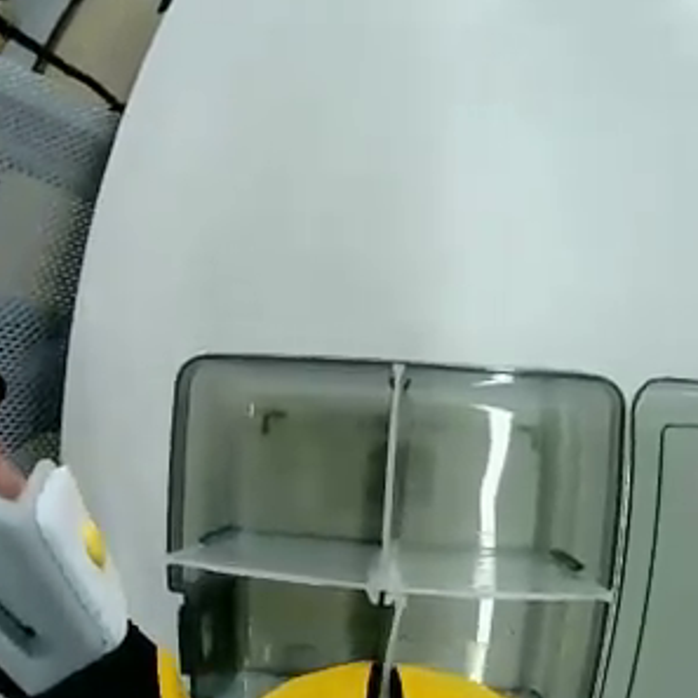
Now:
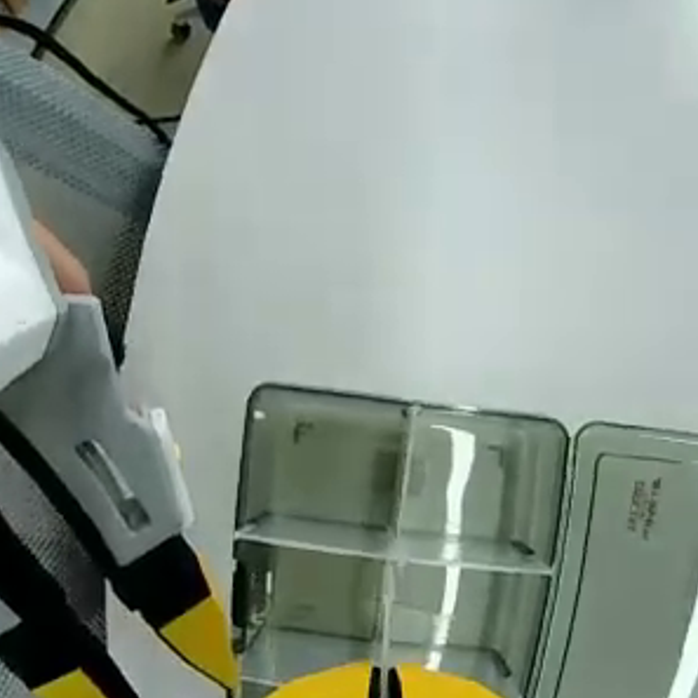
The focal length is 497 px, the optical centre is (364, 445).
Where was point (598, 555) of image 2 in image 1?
[668, 564]
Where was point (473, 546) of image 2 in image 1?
[504, 562]
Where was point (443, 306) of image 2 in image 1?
[444, 252]
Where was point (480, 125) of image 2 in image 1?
[473, 52]
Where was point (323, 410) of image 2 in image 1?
[293, 388]
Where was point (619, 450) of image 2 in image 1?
[688, 417]
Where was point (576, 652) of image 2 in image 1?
[641, 693]
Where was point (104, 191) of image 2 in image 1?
[49, 168]
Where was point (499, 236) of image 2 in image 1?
[508, 167]
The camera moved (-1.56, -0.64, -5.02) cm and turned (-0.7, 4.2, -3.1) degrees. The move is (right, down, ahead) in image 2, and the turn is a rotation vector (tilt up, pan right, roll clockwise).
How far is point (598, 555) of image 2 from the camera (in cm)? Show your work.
Same point in image 1: (668, 564)
Lens distortion: too large to triangulate
Estimated depth ≈ 17.7 cm
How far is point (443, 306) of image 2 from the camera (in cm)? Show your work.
Same point in image 1: (444, 252)
Lens distortion: too large to triangulate
Estimated depth ≈ 21.7 cm
